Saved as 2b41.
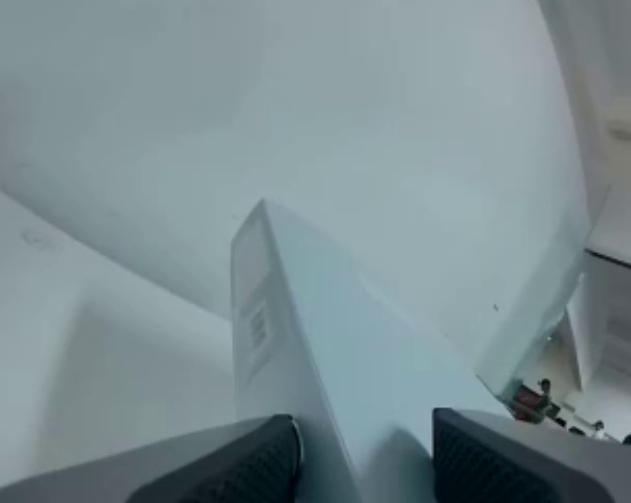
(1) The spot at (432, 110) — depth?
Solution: 32.6 inches
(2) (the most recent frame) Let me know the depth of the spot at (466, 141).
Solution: 36.4 inches
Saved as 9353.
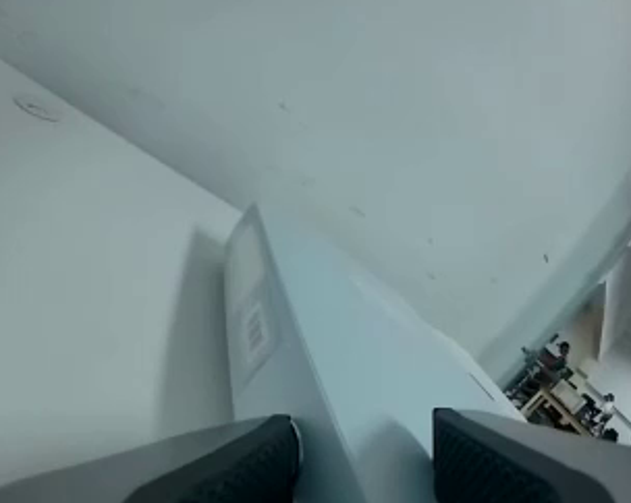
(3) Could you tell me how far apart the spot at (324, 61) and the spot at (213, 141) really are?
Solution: 9.9 inches
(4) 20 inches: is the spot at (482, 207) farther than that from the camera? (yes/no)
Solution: Yes
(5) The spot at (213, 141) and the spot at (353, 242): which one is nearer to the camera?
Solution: The spot at (213, 141)
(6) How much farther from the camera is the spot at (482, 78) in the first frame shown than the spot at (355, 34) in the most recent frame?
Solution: 13.5 inches
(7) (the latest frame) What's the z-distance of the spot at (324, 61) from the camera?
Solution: 21.0 inches
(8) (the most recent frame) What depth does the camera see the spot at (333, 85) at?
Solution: 22.2 inches
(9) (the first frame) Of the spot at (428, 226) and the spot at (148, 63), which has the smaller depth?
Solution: The spot at (148, 63)
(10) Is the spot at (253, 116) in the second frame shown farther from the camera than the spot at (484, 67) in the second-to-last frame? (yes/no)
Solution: No
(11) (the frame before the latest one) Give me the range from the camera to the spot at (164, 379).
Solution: 20.2 inches
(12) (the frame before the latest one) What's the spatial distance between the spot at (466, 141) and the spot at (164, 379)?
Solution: 41.0 inches
